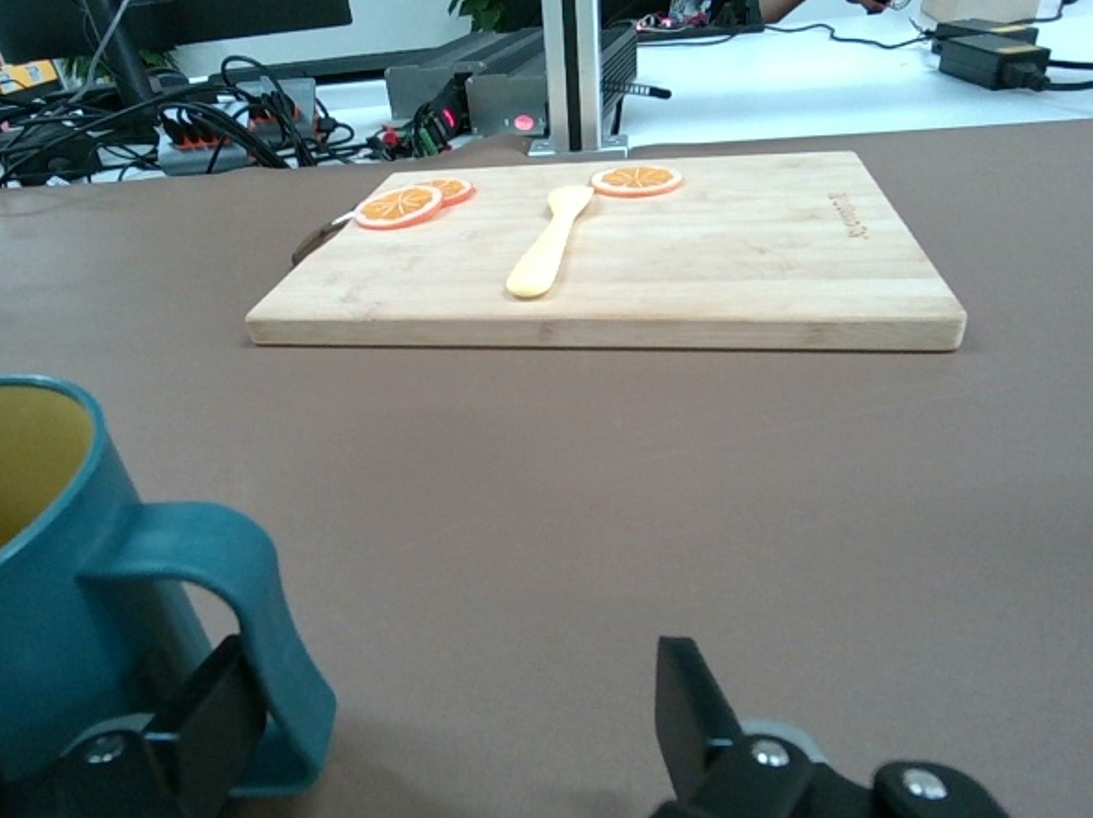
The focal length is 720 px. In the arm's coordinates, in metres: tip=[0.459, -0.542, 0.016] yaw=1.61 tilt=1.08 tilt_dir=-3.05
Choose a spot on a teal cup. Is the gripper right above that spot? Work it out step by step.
Teal cup: at (51, 624)
Going straight down, the gripper lands at: (474, 744)
Error right in the picture ≈ -0.058 m
Error up in the picture ≈ -0.026 m, ignoring height (the point only appears above the landing spot because of the viewpoint)
Picture right, in the arm's axes = (cos(yaw), sin(yaw)) = (cos(1.61), sin(1.61)) = (-0.039, 0.999)
Picture up, in the arm's axes = (-sin(yaw), cos(yaw)) = (-0.999, -0.039)
Move = error right · picture right + error up · picture up = -0.058 · (-0.039, 0.999) + (-0.026) · (-0.999, -0.039) = (0.028, -0.057) m
Goal = tip + move = (0.459, -0.542) + (0.028, -0.057) = (0.487, -0.599) m
Distance to move = √(0.028² + (-0.057)²) = 0.064 m
Lined up (within 0.02 m)? 0.064 ≥ 0.02, so no
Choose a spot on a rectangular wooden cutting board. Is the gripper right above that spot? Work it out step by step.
Rectangular wooden cutting board: at (772, 253)
Going straight down, the gripper lands at: (474, 744)
Error right in the picture ≈ 0.145 m
Error up in the picture ≈ 0.239 m
Picture right, in the arm's axes = (cos(yaw), sin(yaw)) = (cos(1.61), sin(1.61)) = (-0.039, 0.999)
Picture up, in the arm's axes = (-sin(yaw), cos(yaw)) = (-0.999, -0.039)
Move = error right · picture right + error up · picture up = 0.145 · (-0.039, 0.999) + 0.239 · (-0.999, -0.039) = (-0.244, 0.136) m
Goal = tip + move = (0.459, -0.542) + (-0.244, 0.136) = (0.215, -0.406) m
Distance to move = √((-0.244)² + 0.136²) = 0.279 m
Lined up (within 0.02 m)? 0.279 ≥ 0.02, so no
